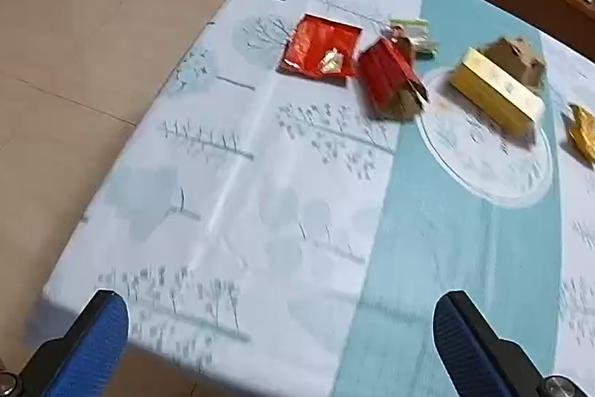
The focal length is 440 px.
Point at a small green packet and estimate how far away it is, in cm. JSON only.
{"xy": [414, 31], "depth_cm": 51.9}
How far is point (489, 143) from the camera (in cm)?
46.6
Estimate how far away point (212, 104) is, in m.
0.427
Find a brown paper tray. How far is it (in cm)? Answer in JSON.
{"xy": [517, 55], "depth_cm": 50.8}
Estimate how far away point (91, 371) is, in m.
0.089
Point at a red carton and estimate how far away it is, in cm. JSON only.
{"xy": [387, 74], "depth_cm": 43.6}
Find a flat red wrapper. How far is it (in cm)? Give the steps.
Pixel: (320, 48)
Endpoints: (287, 41), (352, 57)
Size in the image = √((352 − 287)² + (57 − 41)²) = 67 px
True size ≈ 7.7 cm
Depth = focal length × true size ÷ size in the image = 440 × 7.7 ÷ 67 = 50.6 cm
